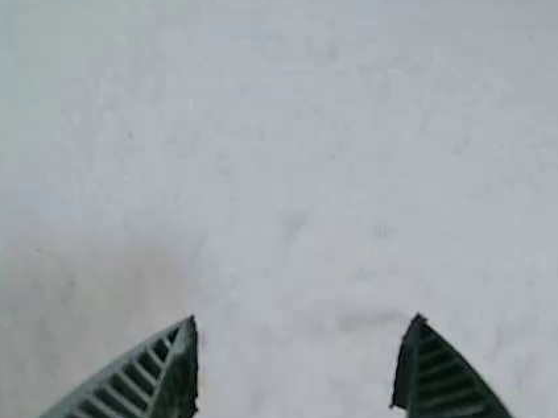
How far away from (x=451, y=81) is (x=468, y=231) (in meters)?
0.07

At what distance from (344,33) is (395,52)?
0.073ft

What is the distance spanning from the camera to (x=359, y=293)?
201mm

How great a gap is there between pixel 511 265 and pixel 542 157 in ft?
0.17

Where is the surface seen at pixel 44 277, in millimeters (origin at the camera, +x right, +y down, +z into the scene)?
(-73, 21, 179)

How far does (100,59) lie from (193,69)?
0.113 ft

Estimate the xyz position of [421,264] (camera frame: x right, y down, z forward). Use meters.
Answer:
(0.049, 0.019, 0.212)

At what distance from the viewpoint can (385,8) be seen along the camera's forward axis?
0.27 m

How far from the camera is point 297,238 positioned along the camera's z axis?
205 mm

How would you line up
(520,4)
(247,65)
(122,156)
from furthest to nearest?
(520,4)
(247,65)
(122,156)

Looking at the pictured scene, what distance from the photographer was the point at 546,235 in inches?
9.04

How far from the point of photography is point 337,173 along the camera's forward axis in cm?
22.1

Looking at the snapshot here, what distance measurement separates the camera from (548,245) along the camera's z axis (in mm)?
228

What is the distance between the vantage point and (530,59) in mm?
271

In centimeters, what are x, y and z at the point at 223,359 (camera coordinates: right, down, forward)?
(-1.7, 4.6, 18.1)

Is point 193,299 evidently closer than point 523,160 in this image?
Yes

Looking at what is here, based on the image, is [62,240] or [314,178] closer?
[62,240]

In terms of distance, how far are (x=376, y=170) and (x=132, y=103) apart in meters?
0.09

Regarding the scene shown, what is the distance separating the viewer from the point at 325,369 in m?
0.19

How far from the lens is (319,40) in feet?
0.81

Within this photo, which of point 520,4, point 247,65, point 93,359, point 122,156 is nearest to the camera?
point 93,359

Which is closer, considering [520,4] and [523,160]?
[523,160]

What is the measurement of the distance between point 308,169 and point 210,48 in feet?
0.21
